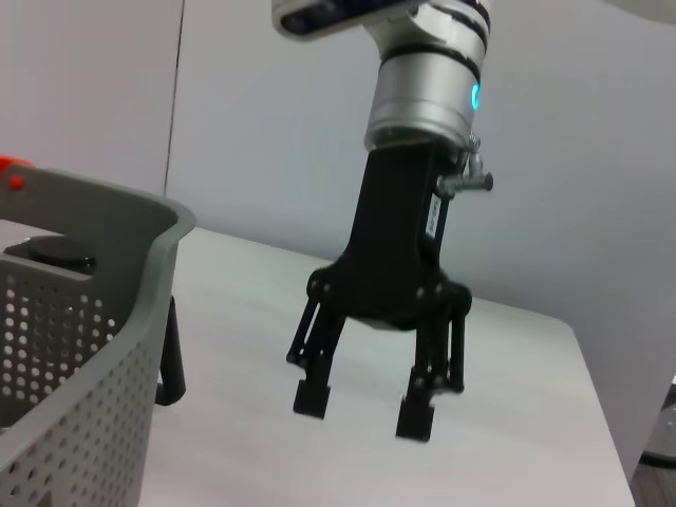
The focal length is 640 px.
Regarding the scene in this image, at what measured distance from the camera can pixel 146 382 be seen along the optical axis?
1.133ft

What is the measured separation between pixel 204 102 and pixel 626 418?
0.731m

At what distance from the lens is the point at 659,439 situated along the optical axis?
1774mm

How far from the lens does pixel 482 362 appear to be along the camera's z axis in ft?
2.253

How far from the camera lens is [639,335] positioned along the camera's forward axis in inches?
34.18

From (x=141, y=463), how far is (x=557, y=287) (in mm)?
647

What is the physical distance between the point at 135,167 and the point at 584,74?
568 millimetres

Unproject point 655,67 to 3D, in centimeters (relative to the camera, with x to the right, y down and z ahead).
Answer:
(38.2, -22.5, 76.6)

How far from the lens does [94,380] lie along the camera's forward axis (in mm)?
256

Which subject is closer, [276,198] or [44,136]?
[44,136]

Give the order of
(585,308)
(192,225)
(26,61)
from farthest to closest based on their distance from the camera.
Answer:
(585,308) → (26,61) → (192,225)

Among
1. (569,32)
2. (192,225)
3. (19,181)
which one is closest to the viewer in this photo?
(192,225)

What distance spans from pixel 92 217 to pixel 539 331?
0.588 meters

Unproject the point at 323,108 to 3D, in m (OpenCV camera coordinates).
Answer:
(-0.009, -0.199, 0.855)

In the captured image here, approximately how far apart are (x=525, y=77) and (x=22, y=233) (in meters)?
0.597

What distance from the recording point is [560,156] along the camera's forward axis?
81.5 centimetres

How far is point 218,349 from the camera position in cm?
60.6

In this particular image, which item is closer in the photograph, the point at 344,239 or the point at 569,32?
the point at 569,32

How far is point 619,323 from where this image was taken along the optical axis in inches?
34.16

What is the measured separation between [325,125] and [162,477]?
1.800 ft

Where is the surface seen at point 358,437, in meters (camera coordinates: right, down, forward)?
(0.022, 0.144, 0.516)

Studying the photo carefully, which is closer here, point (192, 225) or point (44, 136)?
point (192, 225)

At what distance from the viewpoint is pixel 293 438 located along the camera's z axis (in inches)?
19.62
